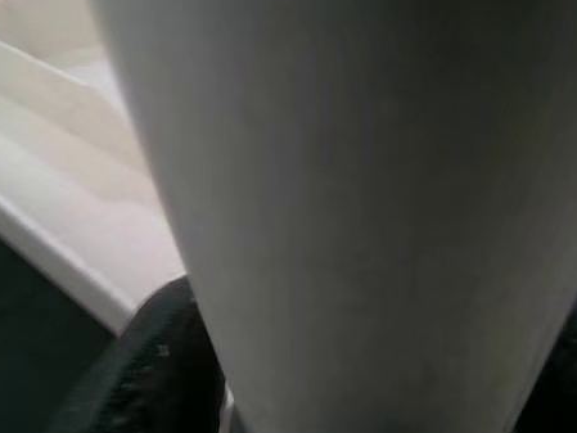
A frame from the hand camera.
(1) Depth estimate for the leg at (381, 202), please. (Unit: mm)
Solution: Its depth is about 42 mm.
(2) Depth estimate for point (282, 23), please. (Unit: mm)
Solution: Its depth is about 36 mm.
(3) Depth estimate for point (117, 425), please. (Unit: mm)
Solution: Its depth is about 57 mm.
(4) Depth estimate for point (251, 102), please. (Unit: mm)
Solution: Its depth is about 40 mm.
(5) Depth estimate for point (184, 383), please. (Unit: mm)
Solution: Its depth is about 64 mm.
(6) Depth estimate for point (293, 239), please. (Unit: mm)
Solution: Its depth is about 46 mm.
